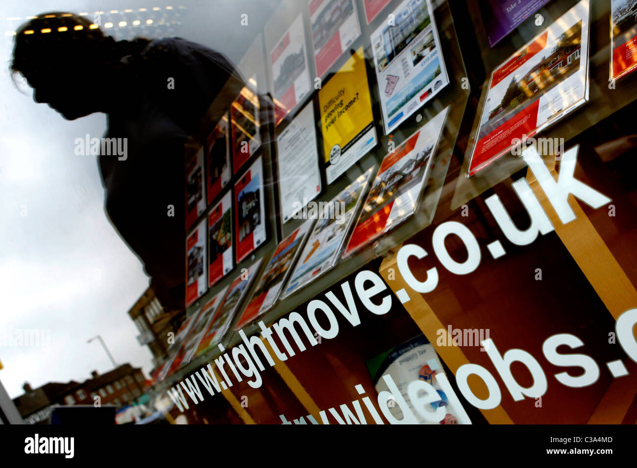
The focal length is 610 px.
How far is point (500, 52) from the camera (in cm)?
103.2
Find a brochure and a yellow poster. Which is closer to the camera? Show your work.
Brochure: pixel (397, 184), depth ≈ 103.0 cm
Yellow poster: pixel (346, 117), depth ≈ 129.6 cm
Depths: 103.0 < 129.6
Answer: brochure
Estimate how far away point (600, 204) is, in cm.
79.3
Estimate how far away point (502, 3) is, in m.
1.036
